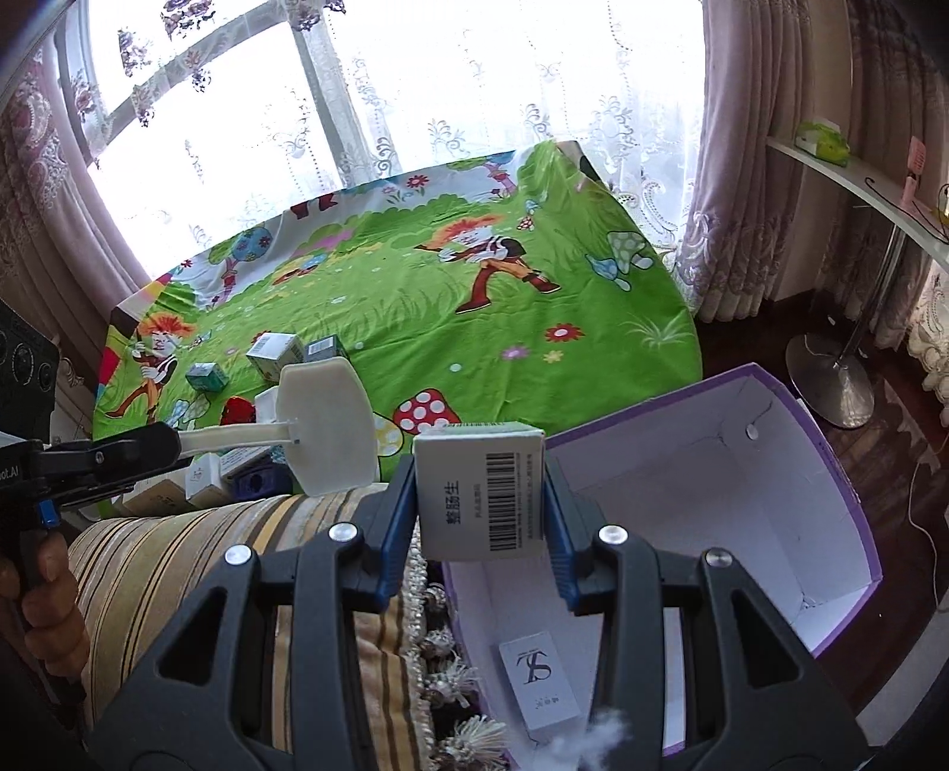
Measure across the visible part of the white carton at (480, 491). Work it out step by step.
Physical size ~ 3.6 cm
Edges: (417, 494), (540, 489)
Size in the image = sqrt((540 - 417)**2 + (494 - 489)**2) = 123 px
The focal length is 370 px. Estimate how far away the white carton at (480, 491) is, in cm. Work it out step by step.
Depth = focal length * physical size / size in the image = 370 * 3.6 / 123 = 10.8 cm
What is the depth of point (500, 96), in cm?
61.8
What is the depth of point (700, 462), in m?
0.322
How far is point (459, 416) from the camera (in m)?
0.297
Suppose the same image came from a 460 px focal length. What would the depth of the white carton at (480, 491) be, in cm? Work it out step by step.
Depth = focal length * physical size / size in the image = 460 * 3.6 / 123 = 13.5 cm
